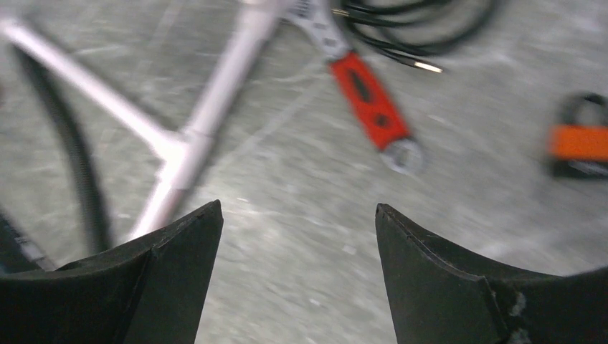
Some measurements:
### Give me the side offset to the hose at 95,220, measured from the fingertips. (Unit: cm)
left: 26.6

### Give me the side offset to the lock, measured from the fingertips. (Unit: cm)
right: 22.1

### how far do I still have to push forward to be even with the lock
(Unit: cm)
9.6

